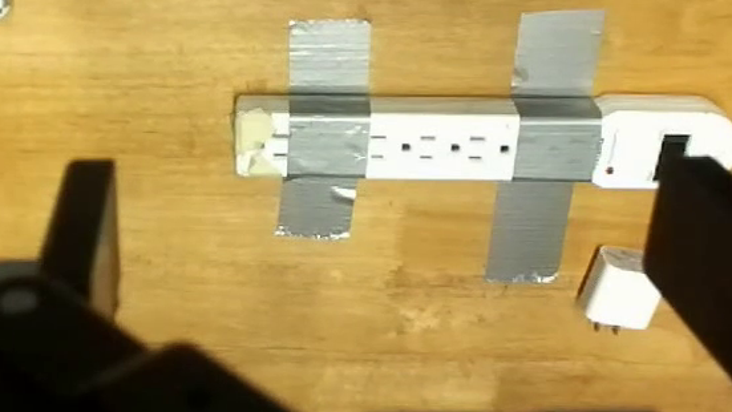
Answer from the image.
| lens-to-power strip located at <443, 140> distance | 0.570 metres |
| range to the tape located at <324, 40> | 0.574 metres |
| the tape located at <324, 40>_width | 0.046 metres |
